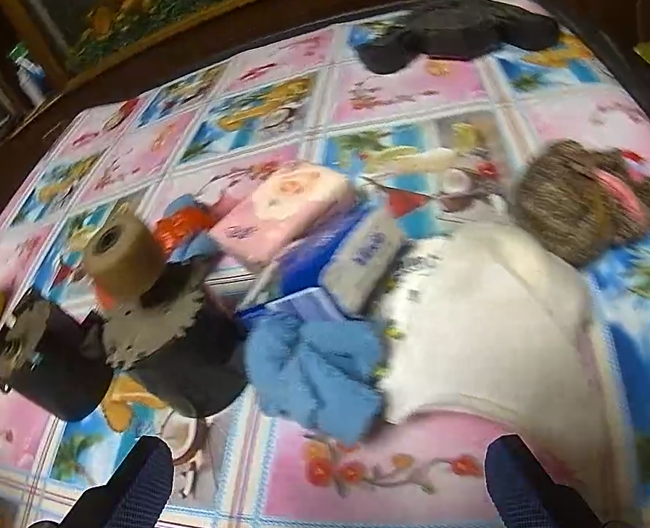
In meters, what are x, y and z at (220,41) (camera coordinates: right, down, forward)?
(-0.302, -0.662, 1.177)

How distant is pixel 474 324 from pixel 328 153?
0.232m

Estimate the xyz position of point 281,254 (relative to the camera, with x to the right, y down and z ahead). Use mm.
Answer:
(-25, -6, 257)

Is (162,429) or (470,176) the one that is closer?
(162,429)

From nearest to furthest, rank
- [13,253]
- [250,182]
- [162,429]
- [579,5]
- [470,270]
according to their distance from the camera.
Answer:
[470,270] → [162,429] → [250,182] → [13,253] → [579,5]

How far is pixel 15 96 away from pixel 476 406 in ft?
6.084

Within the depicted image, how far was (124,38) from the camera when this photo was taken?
1236 mm

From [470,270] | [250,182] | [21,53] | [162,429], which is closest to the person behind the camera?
[470,270]

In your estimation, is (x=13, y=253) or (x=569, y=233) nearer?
(x=569, y=233)

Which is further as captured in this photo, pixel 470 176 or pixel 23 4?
pixel 23 4

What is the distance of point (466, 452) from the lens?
17.0cm

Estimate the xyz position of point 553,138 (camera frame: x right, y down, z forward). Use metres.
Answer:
(0.166, -0.096, 0.288)

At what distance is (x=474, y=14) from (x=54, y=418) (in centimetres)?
54.9

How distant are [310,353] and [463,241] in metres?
0.084

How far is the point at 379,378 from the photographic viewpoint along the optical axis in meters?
0.182

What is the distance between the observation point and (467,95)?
363mm

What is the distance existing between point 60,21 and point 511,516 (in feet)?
5.666

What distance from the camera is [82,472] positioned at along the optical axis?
0.725ft

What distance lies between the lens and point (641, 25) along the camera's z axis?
0.906m

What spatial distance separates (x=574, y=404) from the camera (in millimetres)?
141

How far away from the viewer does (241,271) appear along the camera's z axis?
0.290 m

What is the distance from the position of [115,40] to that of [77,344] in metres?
1.399

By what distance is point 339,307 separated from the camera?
0.623 ft
